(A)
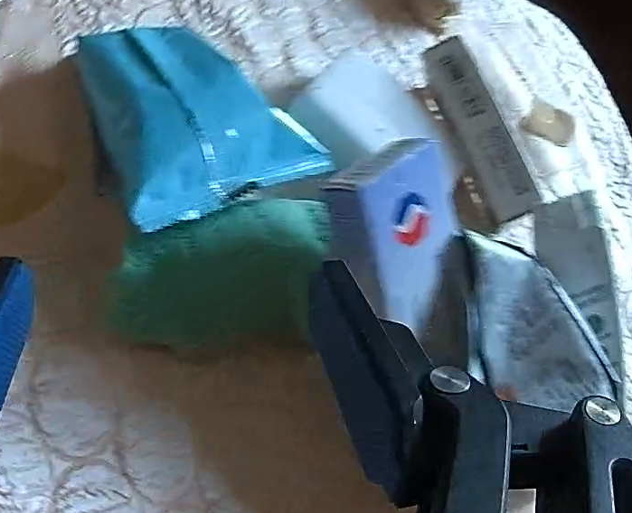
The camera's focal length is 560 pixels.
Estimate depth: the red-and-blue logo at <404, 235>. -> It's 18 centimeters away.
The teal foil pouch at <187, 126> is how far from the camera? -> 19 centimeters.
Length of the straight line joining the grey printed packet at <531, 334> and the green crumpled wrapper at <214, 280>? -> ~12 centimeters
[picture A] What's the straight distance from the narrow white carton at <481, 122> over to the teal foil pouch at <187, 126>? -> It comes to 16 centimeters.
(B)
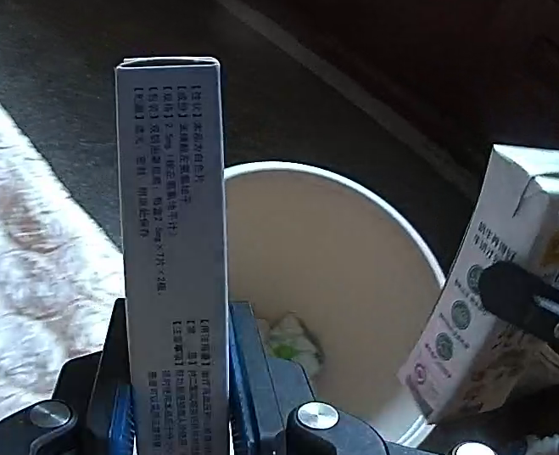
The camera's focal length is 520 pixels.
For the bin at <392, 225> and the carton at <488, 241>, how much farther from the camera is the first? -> About 30 centimeters.
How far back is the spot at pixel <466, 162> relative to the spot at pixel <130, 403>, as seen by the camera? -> Looks like 110 centimeters.
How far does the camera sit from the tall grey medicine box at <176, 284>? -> Roughly 8 centimeters from the viewpoint.
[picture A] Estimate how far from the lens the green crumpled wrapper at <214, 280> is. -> Maybe 19 centimeters.
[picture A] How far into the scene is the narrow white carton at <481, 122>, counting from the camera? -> Estimated at 28 centimeters.
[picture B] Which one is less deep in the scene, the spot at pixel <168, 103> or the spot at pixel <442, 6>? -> The spot at pixel <168, 103>, by the look of it.
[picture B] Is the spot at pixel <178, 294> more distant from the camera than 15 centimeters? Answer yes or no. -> No.
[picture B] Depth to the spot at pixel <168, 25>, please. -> Its depth is about 125 centimeters.
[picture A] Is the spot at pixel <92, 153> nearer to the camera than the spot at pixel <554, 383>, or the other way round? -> The spot at pixel <554, 383>, by the look of it.
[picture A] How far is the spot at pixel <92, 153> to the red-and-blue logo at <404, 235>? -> About 13 centimeters, straight-line.
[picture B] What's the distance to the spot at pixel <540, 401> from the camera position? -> Around 82 centimeters.
